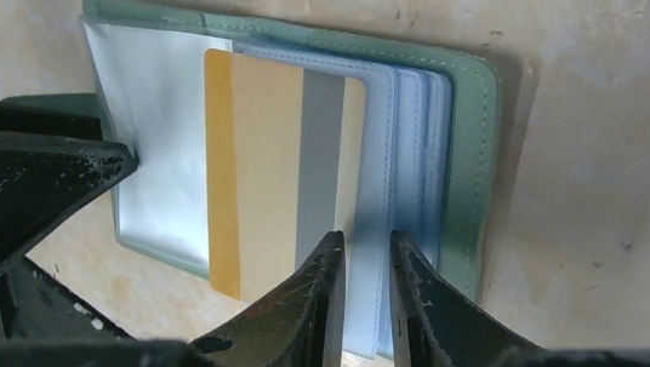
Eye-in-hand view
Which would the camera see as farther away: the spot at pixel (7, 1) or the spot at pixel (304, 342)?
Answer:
spot at pixel (7, 1)
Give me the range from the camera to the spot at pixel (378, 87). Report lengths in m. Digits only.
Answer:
0.136
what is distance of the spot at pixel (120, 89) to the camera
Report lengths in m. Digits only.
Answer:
0.199
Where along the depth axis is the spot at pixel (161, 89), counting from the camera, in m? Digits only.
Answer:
0.188
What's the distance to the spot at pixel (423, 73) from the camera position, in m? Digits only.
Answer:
0.130
